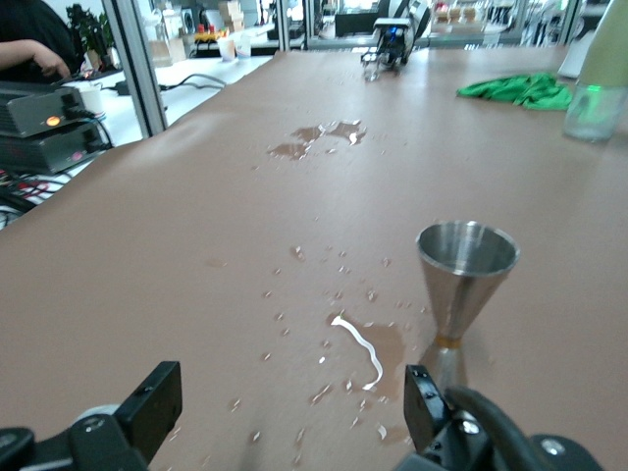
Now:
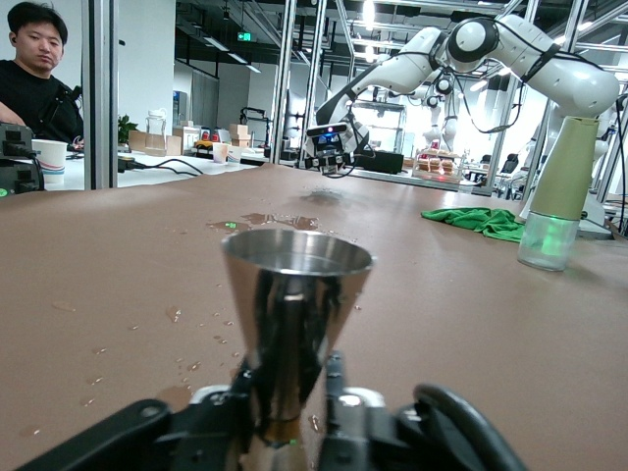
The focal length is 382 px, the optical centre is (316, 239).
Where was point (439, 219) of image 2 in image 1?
[476, 95]
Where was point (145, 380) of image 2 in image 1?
[311, 310]
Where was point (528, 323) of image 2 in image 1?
[579, 206]
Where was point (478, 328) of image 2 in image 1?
[537, 220]
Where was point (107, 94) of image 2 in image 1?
[138, 36]
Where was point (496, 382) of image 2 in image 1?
[559, 268]
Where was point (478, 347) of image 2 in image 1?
[540, 239]
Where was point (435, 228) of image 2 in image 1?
[474, 108]
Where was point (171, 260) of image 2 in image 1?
[263, 200]
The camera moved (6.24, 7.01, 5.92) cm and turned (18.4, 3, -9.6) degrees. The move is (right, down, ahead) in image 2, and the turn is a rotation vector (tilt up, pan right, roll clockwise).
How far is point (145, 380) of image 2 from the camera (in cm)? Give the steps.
In image 1: (311, 310)
Lens distortion: small
Corrected for the turn = (311, 310) rotated by (-18.4, -3, 9.6) degrees = (265, 446)
Disparity in x = 265 - 145 = 120 px
Pixels from centre = 265 - 316 = -51 px
Depth = (focal length * move right - pixels from centre * move ahead) / disparity = (382 * 6.24 - (-51) * 5.92) / 120 = (2383.68 - (-301.92)) / 120 = 2685.6 / 120 = 22.4 cm
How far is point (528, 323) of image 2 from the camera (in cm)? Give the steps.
In image 1: (579, 206)
Lens distortion: small
Corrected for the turn = (579, 206) rotated by (-18.4, -3, 9.6) degrees = (552, 373)
Disparity in y = 373 - 323 = 50 px
Pixels from centre = 373 - 239 = 134 px
Depth = (focal length * move down - pixels from centre * move ahead) / disparity = (382 * 7.01 - 134 * 5.92) / 50 = (2677.82 - 793.28) / 50 = 1884.54 / 50 = 37.7 cm
